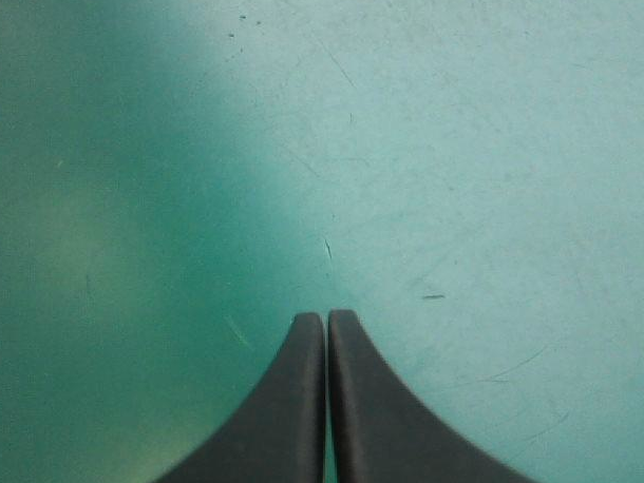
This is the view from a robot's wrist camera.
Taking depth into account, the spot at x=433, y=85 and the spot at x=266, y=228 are 11.2 centimetres apart.
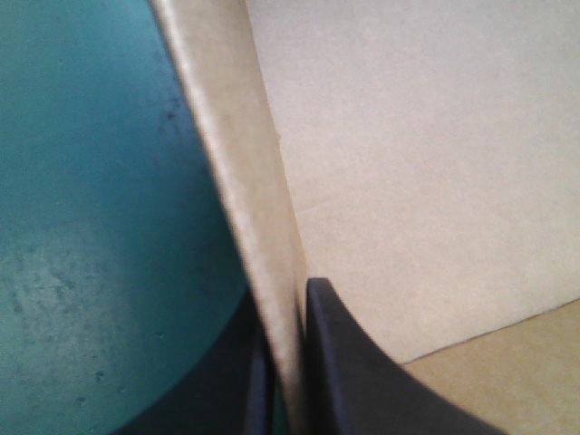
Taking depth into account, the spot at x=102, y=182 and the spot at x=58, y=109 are 3.4 centimetres apart.
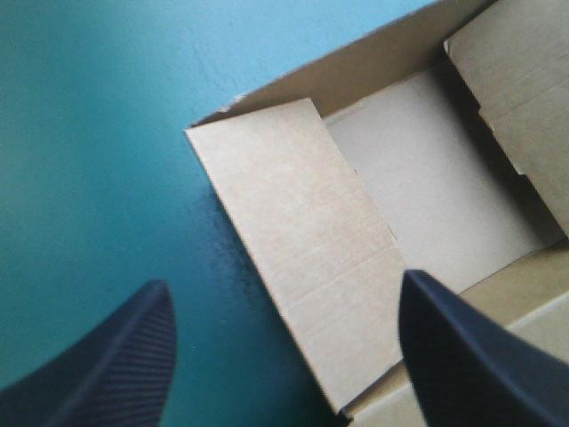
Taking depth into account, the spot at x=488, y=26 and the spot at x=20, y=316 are 41.3 centimetres apart.
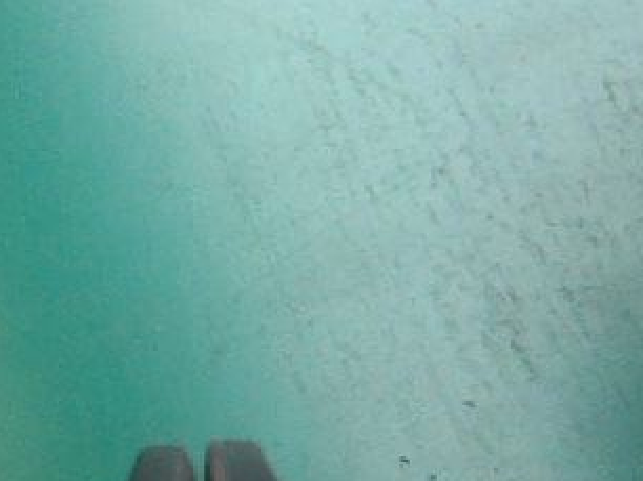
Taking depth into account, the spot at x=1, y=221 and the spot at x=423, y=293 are 18.4 centimetres apart.
